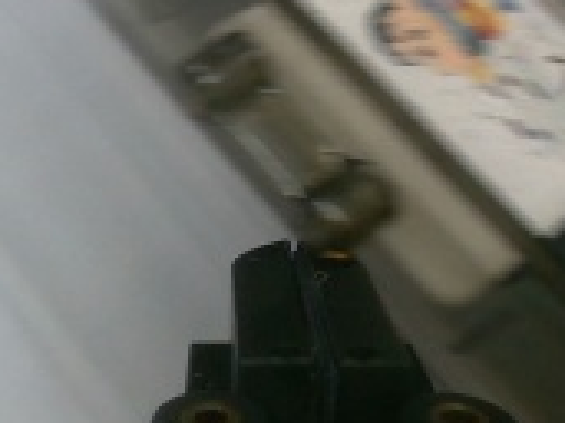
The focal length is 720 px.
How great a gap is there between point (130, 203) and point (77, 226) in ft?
0.049

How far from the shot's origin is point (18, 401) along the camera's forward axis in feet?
0.513

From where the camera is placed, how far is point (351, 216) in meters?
0.098

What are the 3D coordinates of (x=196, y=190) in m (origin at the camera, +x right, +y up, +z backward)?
(-0.023, 0.005, -0.190)

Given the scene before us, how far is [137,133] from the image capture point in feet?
0.636

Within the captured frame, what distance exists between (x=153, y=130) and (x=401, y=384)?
13.5 centimetres

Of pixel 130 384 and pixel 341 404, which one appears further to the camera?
pixel 130 384

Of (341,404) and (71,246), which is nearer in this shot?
(341,404)

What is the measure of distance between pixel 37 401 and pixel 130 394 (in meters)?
0.021

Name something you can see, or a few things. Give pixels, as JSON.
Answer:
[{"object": "small metal drawer knob", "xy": [341, 199]}]

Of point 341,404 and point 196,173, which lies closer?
point 341,404

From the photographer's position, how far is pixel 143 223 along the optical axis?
182 millimetres

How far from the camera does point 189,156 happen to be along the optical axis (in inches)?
7.61

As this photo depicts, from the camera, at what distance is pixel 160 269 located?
0.178 meters

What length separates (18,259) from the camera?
0.172 metres

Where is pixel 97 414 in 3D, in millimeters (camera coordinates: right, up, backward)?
(-43, -47, -159)

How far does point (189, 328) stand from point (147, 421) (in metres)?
0.025

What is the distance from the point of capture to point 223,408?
0.071 meters
